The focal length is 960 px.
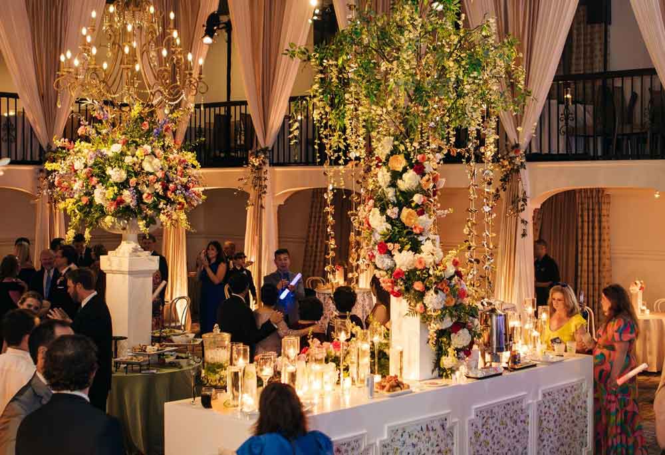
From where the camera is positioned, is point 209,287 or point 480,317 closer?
point 480,317

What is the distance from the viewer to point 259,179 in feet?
42.8

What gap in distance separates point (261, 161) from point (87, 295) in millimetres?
6903

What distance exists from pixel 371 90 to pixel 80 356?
113 inches

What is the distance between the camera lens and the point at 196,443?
5.00 meters

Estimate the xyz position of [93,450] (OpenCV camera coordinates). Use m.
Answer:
(-0.80, 0.75, 3.24)

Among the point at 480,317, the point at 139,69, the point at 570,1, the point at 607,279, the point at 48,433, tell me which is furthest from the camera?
the point at 607,279

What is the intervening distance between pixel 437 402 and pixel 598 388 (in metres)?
2.04

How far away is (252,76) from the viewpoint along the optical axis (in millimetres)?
12984

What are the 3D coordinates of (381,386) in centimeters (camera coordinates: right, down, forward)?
(28, 91, 550)

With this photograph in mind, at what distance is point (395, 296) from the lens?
5.80 meters

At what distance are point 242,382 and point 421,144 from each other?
1800mm

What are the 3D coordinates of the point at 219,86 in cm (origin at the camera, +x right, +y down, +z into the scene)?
(-213, -267, 1820)

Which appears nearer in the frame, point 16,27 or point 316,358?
point 316,358

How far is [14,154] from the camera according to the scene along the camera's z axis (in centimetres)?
1462

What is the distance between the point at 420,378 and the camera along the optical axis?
5844mm

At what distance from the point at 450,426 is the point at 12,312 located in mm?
2578

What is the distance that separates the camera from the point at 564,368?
669 centimetres

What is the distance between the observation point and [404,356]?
232 inches

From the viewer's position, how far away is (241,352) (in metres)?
5.16

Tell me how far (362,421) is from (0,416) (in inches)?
73.0

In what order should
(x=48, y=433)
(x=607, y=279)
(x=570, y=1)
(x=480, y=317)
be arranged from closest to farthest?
(x=48, y=433), (x=480, y=317), (x=570, y=1), (x=607, y=279)
